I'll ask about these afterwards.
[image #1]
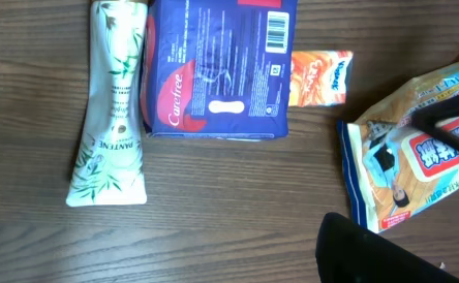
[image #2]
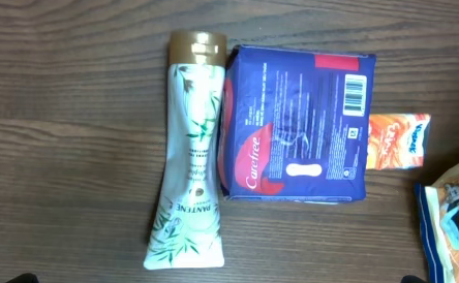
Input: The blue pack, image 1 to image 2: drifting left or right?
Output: right
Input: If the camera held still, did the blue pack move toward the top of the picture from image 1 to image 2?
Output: no
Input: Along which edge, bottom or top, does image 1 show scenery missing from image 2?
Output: bottom
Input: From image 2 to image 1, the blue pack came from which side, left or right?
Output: right
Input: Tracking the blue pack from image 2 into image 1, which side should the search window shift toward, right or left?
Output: left
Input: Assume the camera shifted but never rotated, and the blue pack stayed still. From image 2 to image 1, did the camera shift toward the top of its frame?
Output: no
